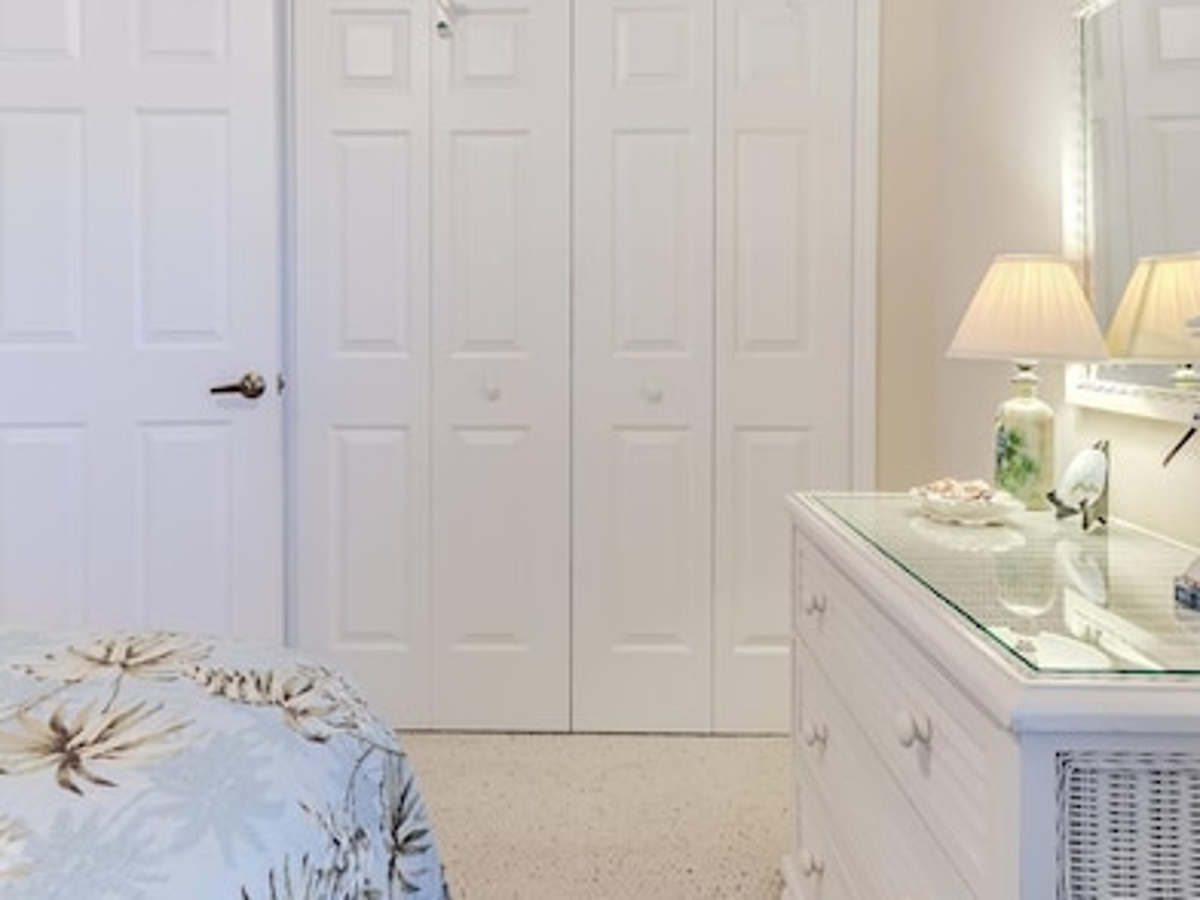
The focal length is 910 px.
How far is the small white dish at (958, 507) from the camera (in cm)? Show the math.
Edges: (912, 503), (1020, 504)
True size ≈ 17.2 cm
Size in the image = √((1020 − 912)² + (504 − 503)²) = 108 px
Distance = focal length × true size / size in the image = 910 × 17.2 / 108 = 144.9 cm
